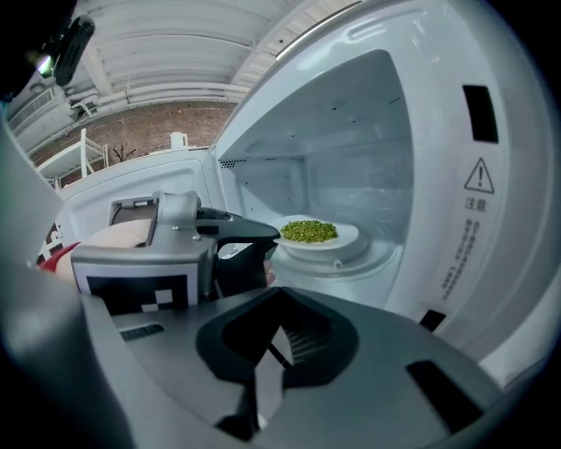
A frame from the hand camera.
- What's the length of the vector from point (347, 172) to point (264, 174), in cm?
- 19.4 centimetres.
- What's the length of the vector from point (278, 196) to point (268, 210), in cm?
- 4.2 centimetres.
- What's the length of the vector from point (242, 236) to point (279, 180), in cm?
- 22.2 centimetres.
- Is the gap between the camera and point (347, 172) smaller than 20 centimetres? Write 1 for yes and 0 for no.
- 0
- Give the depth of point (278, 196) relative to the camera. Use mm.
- 323 millimetres.
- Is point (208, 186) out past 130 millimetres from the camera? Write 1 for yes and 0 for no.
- 1
